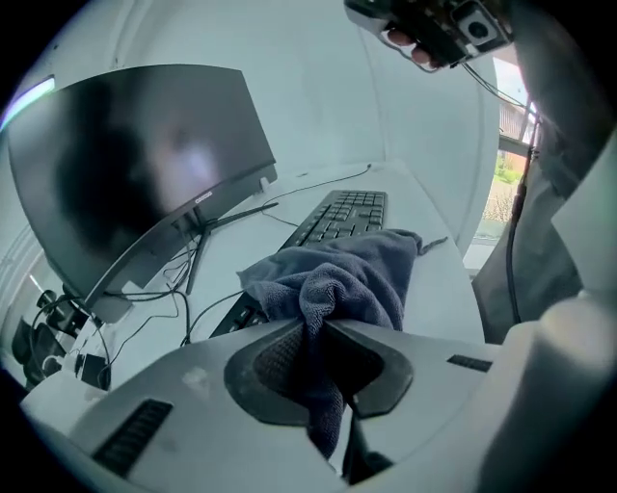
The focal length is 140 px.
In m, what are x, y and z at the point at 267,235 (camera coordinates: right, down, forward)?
(-0.091, -0.020, 0.296)

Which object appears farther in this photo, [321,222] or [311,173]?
[311,173]

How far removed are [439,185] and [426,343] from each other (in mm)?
862

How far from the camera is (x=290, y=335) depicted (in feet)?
0.26

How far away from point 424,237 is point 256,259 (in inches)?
10.89

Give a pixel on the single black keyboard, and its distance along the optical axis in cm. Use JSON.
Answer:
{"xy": [345, 215], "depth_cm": 24.8}

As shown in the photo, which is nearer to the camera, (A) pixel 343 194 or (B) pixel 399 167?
(A) pixel 343 194

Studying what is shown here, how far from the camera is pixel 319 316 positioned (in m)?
0.10

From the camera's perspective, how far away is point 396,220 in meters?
0.24

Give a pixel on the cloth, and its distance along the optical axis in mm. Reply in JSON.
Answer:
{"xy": [338, 277], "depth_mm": 103}

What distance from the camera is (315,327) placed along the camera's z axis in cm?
9.4

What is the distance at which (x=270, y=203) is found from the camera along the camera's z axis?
44.7cm

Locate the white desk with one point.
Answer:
[444, 288]

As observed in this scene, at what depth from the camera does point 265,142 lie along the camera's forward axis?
0.43 metres

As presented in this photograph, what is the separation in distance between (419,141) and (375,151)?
222 millimetres

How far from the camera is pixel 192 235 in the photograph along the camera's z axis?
1.117 feet

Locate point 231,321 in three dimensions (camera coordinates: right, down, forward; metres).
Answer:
(-0.086, 0.083, 0.136)

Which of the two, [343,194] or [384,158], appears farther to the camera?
[384,158]

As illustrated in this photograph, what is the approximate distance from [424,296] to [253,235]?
32.0cm

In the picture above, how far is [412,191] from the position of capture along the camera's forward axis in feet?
1.05
